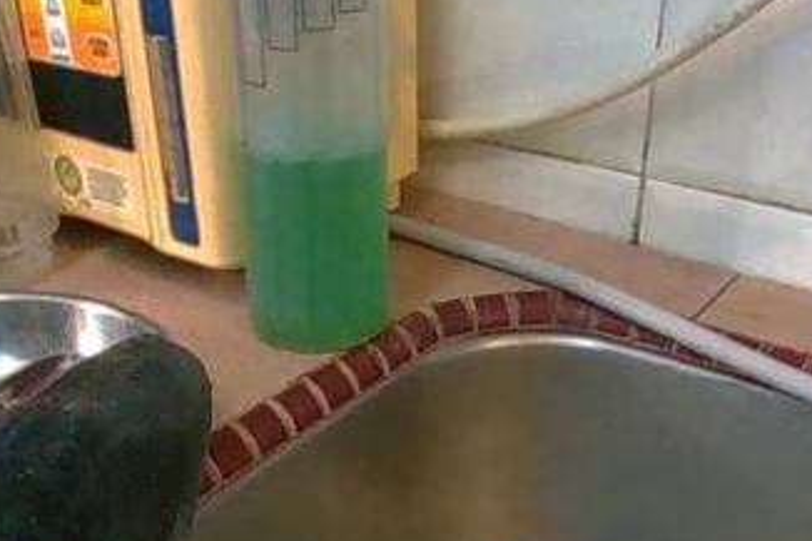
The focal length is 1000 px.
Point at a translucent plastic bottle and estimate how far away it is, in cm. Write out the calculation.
Location: (312, 110)
Endpoints: (239, 95), (385, 85)
Apparent span = √((385 − 239)² + (95 − 85)²) = 146 px
Actual span ≈ 5.4 cm
Depth = focal length × actual span ÷ apparent span = 1000 × 5.4 ÷ 146 = 37.0 cm
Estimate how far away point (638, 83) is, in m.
0.460
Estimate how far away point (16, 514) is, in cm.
6.5
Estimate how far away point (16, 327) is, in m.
0.380
